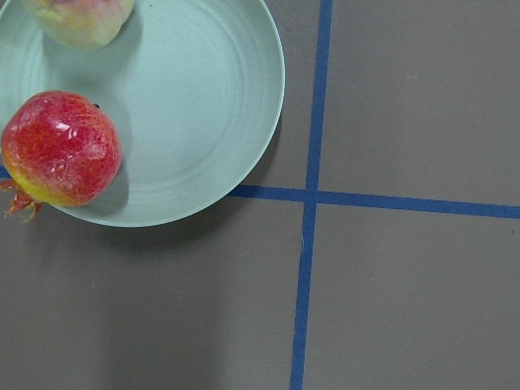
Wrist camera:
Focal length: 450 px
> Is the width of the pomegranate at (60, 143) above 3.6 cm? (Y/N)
Y
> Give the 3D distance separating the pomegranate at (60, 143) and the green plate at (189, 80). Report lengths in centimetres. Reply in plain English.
Straight-line distance, the pomegranate at (60, 143) to the green plate at (189, 80): 12.4 cm.
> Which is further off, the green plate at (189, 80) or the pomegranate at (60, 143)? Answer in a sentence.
Of the green plate at (189, 80) and the pomegranate at (60, 143), the one sitting further away is the green plate.
